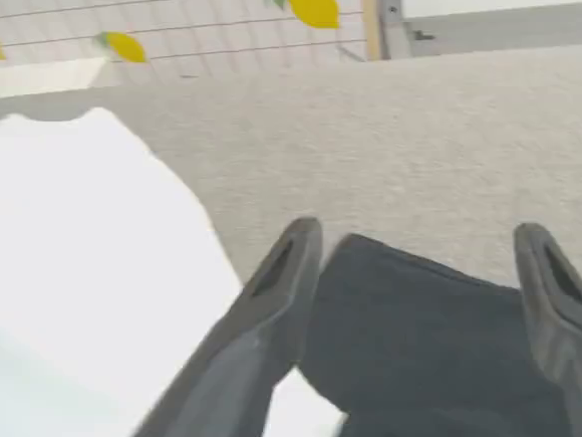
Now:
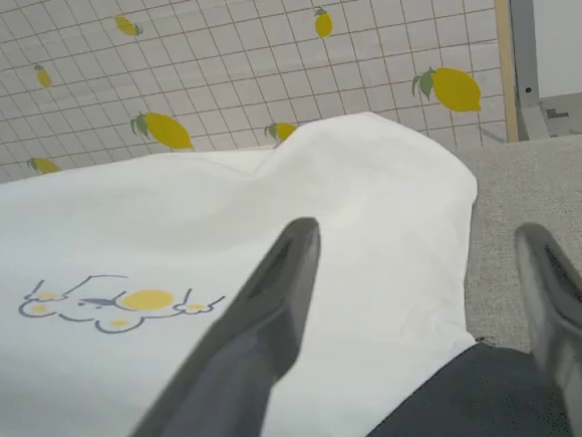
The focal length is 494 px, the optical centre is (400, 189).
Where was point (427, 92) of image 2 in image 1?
[282, 5]
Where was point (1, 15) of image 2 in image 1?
out of view
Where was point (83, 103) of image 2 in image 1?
out of view
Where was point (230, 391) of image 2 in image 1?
on the gripper
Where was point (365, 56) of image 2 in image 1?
out of view
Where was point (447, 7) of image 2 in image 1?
out of view
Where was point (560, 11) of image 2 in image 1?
out of view
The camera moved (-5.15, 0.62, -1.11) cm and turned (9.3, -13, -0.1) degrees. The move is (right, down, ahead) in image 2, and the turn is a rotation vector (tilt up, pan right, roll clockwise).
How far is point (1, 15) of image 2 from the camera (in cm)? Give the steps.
In image 1: out of view, so can't triangulate
Estimated depth ≈ 89.0 cm
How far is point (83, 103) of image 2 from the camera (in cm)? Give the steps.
In image 1: out of view, so can't triangulate
Estimated depth ≈ 98.4 cm
